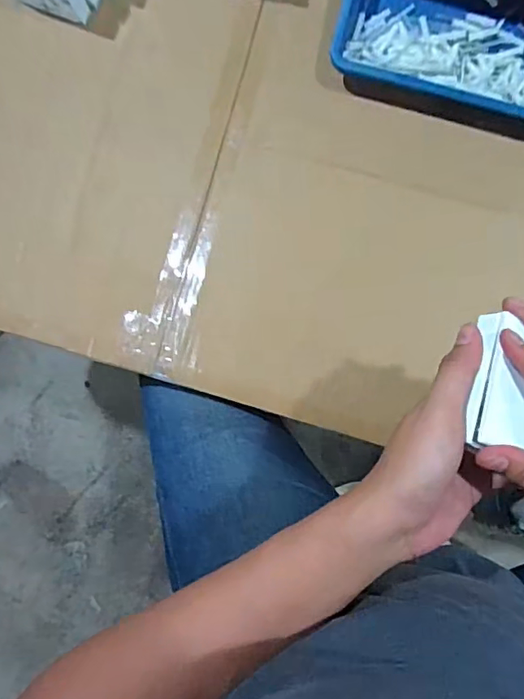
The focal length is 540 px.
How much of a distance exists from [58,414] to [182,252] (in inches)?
35.58

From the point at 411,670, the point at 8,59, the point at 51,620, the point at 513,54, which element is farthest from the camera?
the point at 51,620

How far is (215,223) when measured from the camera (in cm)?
61.3

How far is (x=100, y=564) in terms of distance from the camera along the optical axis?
1315 millimetres

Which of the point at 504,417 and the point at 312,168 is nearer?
the point at 504,417

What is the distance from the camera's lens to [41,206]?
25.41 inches

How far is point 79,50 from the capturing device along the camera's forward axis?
65.7cm

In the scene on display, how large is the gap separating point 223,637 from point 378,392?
0.978 feet

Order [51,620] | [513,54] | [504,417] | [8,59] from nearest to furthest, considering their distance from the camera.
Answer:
[504,417], [513,54], [8,59], [51,620]

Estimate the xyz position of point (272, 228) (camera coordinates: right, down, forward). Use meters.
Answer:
(0.014, -0.129, 0.608)

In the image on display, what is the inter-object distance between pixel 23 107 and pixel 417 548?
0.64m

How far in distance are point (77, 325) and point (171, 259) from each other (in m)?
0.13

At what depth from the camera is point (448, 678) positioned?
0.760 feet

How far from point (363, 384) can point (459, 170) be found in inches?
9.80

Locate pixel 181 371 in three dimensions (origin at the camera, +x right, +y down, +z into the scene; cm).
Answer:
(-8.4, 2.6, 58.9)

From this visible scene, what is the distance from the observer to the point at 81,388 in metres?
1.37

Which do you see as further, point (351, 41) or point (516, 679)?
point (351, 41)

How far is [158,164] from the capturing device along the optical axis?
2.062 ft

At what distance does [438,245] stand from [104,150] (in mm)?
384

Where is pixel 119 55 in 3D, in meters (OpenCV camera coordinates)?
(-0.151, -0.317, 0.650)

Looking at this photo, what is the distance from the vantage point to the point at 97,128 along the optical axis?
2.135ft

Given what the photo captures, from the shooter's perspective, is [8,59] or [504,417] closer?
[504,417]

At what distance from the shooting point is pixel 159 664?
12.21 inches
